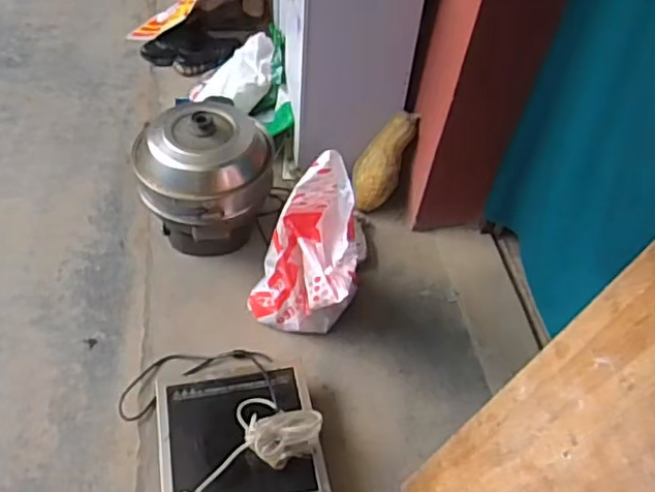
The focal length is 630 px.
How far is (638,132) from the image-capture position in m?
1.48

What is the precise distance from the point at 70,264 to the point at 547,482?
172.6 centimetres

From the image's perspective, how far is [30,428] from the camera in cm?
173.7

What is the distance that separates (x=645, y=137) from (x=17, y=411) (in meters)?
1.78

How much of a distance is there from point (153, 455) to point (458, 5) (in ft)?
4.82

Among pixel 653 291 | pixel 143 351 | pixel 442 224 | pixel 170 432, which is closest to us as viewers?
pixel 653 291

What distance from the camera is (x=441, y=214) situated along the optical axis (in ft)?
7.32

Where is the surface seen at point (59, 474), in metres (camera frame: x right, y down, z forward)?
(-0.704, 0.601, 1.656)

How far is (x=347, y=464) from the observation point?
1652mm

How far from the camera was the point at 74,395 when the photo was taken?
1.83 meters

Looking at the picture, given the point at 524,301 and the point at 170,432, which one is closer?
the point at 170,432

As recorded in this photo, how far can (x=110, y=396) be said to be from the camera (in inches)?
71.63

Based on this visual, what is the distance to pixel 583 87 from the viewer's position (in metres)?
1.68

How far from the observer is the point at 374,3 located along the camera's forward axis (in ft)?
6.12

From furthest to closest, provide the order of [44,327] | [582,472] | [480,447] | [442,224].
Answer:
[442,224] > [44,327] > [480,447] > [582,472]

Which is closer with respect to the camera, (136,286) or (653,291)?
(653,291)

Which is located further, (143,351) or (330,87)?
(330,87)

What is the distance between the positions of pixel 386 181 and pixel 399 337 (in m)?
0.61

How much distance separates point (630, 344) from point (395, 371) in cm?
97.8

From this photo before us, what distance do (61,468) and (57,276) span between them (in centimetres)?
70.6

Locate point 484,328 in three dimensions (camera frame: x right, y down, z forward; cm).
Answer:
(52.8, 27.7, 212.6)

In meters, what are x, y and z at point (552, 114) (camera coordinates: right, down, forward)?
(0.653, -0.383, 1.833)

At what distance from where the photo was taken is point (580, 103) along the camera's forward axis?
5.594 feet
